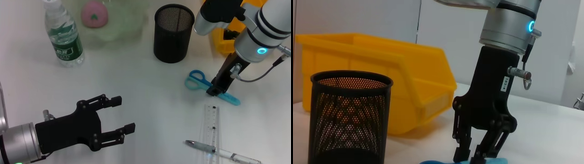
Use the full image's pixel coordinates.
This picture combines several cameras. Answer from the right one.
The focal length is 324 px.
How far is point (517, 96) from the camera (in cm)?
79.0
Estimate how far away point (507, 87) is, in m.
0.367
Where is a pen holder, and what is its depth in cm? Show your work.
Pixel: (349, 128)
Edges: (310, 128), (387, 131)
Span in pixels = sqrt((387 - 310)^2 + (131 - 128)^2) = 77 px
Physical span: about 7.6 cm
Depth = focal length * physical span / span in pixels = 324 * 7.6 / 77 = 32.0 cm
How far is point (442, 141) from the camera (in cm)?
47.1
